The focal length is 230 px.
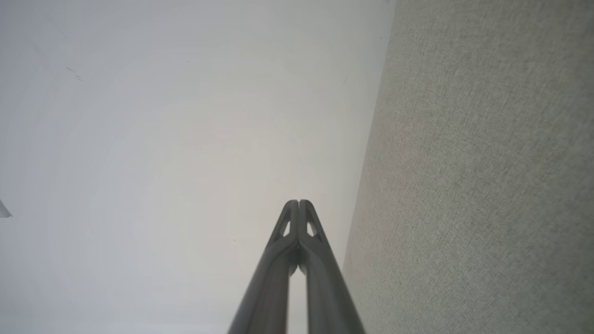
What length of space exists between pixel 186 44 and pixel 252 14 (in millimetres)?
147

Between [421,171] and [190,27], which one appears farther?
[190,27]

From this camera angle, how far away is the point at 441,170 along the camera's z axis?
7.46 inches

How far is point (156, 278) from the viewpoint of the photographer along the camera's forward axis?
0.76m

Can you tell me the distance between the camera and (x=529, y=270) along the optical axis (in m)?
0.12

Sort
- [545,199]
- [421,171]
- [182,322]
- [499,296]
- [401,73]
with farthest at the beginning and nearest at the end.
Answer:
[182,322]
[401,73]
[421,171]
[499,296]
[545,199]

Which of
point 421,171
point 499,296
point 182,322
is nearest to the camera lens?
point 499,296

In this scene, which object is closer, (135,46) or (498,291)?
(498,291)

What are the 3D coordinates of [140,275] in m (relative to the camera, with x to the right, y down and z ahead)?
(-0.511, 0.356, 0.748)

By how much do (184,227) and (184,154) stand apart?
0.781 ft

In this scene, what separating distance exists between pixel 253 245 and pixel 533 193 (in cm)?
69.8

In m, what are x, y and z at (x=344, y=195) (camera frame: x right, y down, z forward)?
(0.141, 0.083, 0.667)

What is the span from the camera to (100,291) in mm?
767

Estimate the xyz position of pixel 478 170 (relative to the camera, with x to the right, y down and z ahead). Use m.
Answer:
(0.123, 0.002, 0.152)

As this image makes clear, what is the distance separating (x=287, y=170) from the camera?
0.61 metres

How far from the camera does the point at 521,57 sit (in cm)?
12.2

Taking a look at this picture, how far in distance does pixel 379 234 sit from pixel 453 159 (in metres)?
0.17

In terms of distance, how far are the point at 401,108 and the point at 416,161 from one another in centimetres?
7.0

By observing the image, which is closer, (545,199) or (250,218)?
(545,199)

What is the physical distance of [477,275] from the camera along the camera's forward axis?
15.2 cm

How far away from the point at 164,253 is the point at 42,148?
0.41 metres

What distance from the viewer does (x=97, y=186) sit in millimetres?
589

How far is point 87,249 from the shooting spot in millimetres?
681
